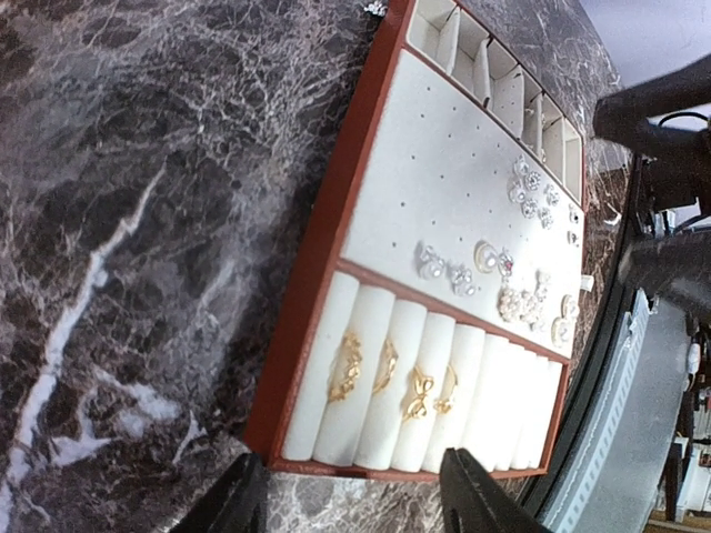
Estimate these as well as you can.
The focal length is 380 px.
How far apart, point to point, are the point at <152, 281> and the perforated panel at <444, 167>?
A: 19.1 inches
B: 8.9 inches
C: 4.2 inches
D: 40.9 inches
C
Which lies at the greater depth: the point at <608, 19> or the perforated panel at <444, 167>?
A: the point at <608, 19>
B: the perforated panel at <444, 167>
A
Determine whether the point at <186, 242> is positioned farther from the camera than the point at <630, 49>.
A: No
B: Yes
A
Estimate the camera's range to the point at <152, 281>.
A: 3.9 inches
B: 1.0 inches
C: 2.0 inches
A
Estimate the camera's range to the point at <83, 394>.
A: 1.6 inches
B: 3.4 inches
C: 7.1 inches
B
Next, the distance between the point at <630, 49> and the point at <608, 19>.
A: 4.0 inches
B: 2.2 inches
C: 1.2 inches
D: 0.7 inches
B
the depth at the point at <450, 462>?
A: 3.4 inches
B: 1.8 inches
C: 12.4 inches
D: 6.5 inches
A
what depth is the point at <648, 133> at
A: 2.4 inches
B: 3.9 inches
B
